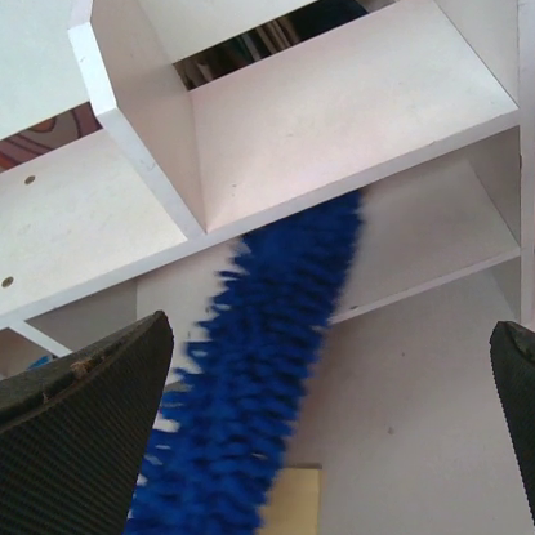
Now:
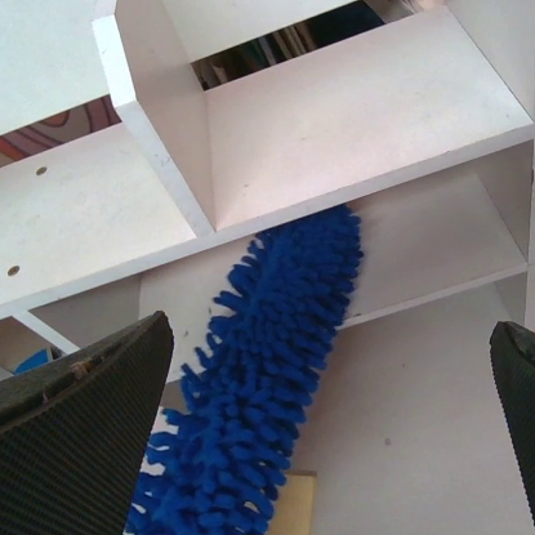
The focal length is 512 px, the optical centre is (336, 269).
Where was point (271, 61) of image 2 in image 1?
[255, 56]
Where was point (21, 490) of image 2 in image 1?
on the gripper
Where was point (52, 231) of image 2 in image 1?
[43, 240]
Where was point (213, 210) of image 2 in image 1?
[203, 212]
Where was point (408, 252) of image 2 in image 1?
[401, 242]
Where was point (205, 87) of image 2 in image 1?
[190, 86]
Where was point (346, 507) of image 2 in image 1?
[352, 497]
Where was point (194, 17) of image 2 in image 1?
[173, 17]
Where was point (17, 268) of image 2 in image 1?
[11, 279]
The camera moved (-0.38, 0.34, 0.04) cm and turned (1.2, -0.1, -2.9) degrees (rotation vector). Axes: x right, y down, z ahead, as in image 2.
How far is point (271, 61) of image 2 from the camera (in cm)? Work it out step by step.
Match in image 1: (255, 56)
Lens distortion: small
Corrected for the turn = (255, 56) rotated by (-1.2, 0.1, 2.9) degrees = (267, 65)
Parallax in x = 267 - 271 = -4 px, too small to triangulate
Depth ≈ 46.9 cm
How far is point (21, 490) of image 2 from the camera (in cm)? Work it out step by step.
Match in image 1: it moves with the camera, so can't triangulate
Depth ≈ 8.0 cm
